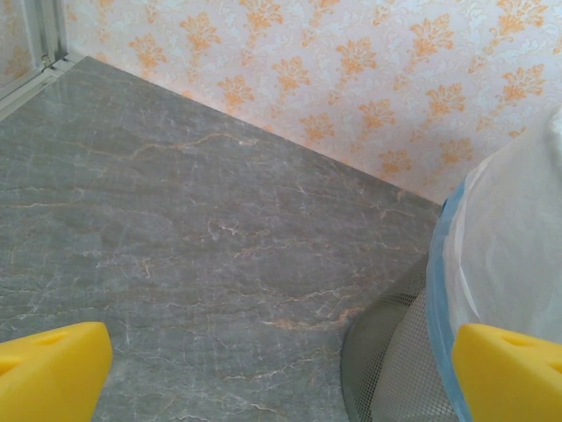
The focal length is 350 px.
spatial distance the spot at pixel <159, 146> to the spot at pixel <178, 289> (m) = 0.207
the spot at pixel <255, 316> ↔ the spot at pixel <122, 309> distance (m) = 0.131
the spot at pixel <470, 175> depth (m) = 0.260
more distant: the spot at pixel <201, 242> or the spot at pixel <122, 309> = spot at pixel <201, 242>
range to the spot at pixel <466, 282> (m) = 0.199
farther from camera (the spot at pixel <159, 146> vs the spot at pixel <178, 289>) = spot at pixel <159, 146>
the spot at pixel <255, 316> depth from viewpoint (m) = 0.362
